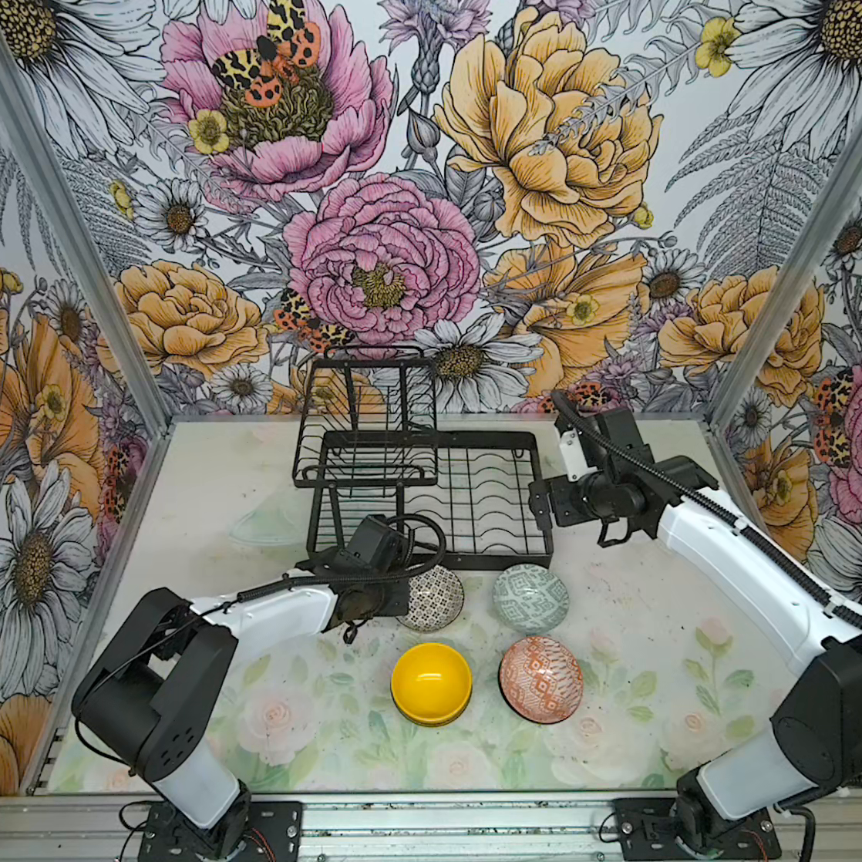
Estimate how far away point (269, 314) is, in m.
1.087
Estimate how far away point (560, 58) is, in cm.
78.8
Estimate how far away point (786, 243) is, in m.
0.984
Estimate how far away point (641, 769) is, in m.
0.812
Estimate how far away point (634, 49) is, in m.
0.780
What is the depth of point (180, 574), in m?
1.017
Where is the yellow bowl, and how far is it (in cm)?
(434, 688), 83.2 cm
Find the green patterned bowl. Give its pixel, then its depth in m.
(531, 599), 0.958 m
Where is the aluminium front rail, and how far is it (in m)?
(341, 843), 0.748 m
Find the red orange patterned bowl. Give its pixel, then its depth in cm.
(540, 679), 86.4 cm
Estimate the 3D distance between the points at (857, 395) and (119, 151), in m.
1.169
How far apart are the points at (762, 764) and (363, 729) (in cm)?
50.2
